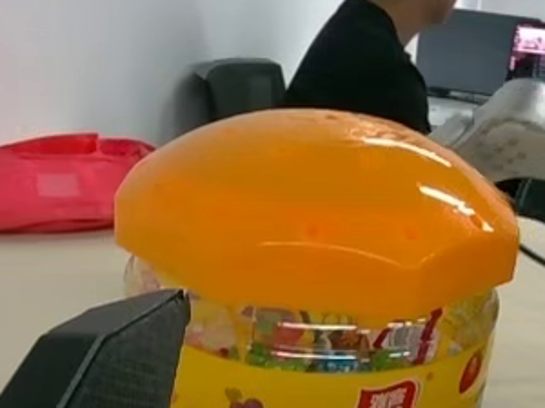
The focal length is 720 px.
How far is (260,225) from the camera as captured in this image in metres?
0.201

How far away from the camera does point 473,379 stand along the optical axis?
0.230 metres

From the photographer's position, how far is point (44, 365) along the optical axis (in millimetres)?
74

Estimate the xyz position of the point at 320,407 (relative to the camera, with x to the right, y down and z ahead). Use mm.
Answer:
(14, 59, 204)

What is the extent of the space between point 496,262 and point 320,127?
7.3 centimetres

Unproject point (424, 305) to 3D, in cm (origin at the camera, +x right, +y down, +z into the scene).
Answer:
(4.3, 2.9, 20.0)

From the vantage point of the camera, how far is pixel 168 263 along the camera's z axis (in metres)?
0.210

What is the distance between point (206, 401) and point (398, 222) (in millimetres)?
78

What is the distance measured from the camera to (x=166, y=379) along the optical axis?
0.315ft

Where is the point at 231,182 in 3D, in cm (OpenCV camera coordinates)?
(-1.1, -0.6, 21.4)

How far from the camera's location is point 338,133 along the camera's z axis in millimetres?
236

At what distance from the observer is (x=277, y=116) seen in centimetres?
25.6

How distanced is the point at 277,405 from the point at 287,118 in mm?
100

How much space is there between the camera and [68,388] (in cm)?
6.9

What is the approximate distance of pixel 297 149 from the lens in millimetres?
226

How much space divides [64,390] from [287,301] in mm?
131
